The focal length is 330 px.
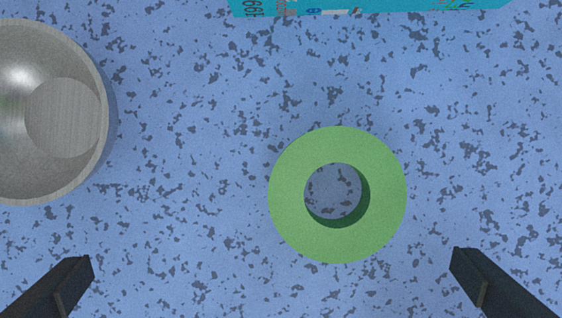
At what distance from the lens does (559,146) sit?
0.574 ft

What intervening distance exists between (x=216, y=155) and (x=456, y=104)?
130mm

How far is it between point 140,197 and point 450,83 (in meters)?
0.176

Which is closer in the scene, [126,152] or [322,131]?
[322,131]

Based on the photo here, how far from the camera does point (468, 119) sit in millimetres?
175

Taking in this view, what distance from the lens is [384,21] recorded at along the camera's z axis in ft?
0.566

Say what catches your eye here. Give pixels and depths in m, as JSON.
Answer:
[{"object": "bowl", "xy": [50, 113], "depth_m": 0.175}]

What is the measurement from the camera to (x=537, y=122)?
0.572 feet

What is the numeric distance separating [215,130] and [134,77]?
0.168 feet

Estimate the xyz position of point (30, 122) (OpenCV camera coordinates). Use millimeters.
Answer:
(-131, -19, 175)

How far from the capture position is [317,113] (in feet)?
0.578

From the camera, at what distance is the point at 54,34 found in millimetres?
142

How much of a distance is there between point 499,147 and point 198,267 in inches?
6.82

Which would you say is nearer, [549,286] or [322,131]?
[322,131]

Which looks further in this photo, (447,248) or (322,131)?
(447,248)

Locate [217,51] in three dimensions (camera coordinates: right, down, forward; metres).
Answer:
(-0.034, -0.057, 0.175)

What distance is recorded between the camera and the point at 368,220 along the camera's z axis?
6.29 inches

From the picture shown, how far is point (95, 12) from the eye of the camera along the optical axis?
0.175 meters
